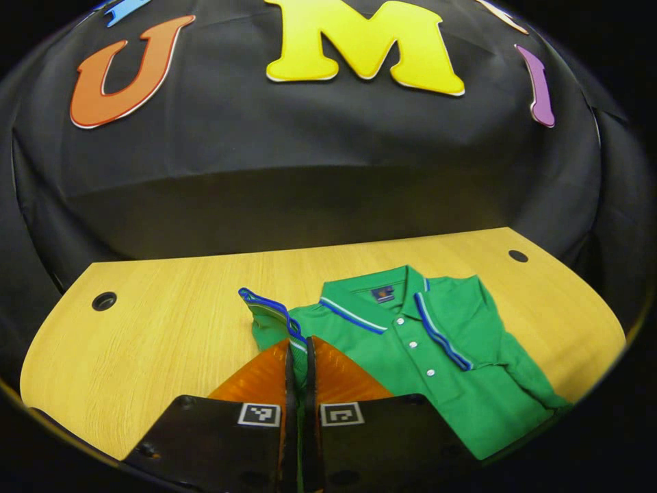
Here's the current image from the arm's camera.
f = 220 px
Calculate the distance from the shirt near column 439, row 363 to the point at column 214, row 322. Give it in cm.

~26.6 centimeters

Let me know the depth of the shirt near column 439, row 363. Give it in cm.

~18.5 centimeters

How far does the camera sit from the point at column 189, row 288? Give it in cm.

~26.4 centimeters

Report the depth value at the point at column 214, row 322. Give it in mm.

~221 millimeters

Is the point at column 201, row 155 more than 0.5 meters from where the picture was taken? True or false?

false

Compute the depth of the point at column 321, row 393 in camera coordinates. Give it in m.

~0.075 meters

